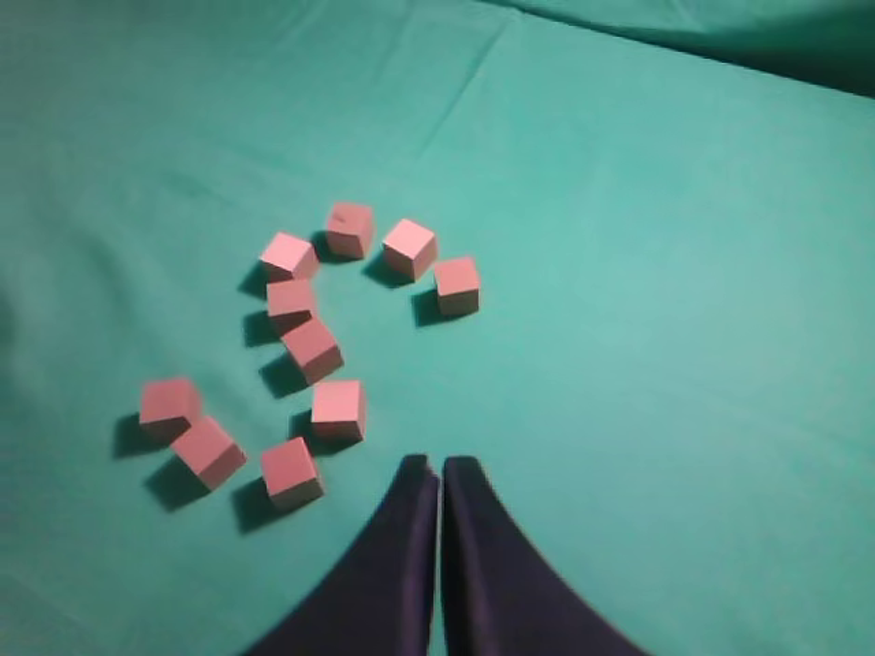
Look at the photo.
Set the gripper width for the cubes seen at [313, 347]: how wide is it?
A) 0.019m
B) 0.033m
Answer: B)
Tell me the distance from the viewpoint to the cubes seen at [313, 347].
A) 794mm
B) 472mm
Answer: B)
